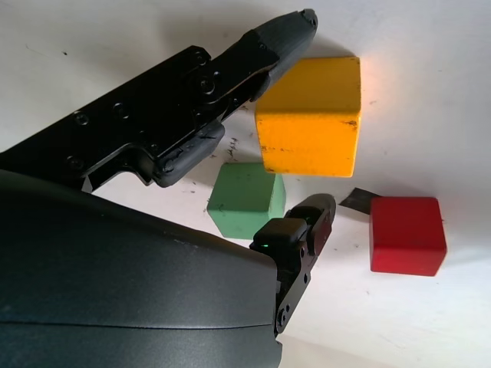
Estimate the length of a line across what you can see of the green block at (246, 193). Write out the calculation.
Actual size ~ 6.1 cm
Opposite edges: (246, 163), (246, 238)
Size in the image = 238 - 163 = 75 px
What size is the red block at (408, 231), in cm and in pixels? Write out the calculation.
Actual size ~ 6.0 cm
Opposite edges: (408, 197), (408, 274)
Size in the image = 274 - 197 = 77 px
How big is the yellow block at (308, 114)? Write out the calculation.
Actual size ~ 6.3 cm
Opposite edges: (308, 59), (308, 174)
Size in the image = 174 - 59 = 115 px
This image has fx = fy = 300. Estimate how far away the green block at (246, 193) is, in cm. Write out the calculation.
Depth = focal length * actual size / size in the image = 300 * 6.1 / 75 = 24.4 cm
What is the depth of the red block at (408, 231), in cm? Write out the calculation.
Depth = focal length * actual size / size in the image = 300 * 6.0 / 77 = 23.4 cm
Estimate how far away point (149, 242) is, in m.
0.061
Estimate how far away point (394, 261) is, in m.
0.227
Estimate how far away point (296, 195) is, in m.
0.268
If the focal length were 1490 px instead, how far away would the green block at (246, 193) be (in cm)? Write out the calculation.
Depth = focal length * actual size / size in the image = 1490 * 6.1 / 75 = 121.2 cm
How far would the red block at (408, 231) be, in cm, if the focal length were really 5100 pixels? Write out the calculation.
Depth = focal length * actual size / size in the image = 5100 * 6.0 / 77 = 397.4 cm
